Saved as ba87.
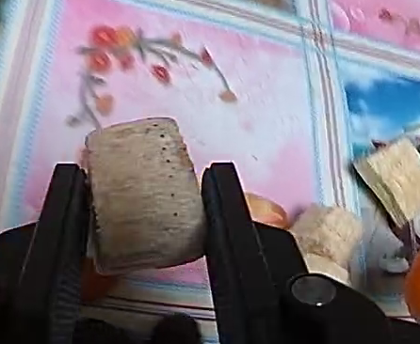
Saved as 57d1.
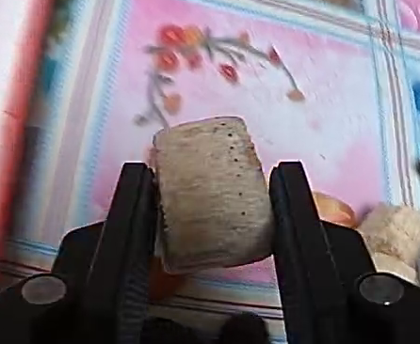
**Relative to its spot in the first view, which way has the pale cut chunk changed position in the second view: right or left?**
right

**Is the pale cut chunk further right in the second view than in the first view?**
yes

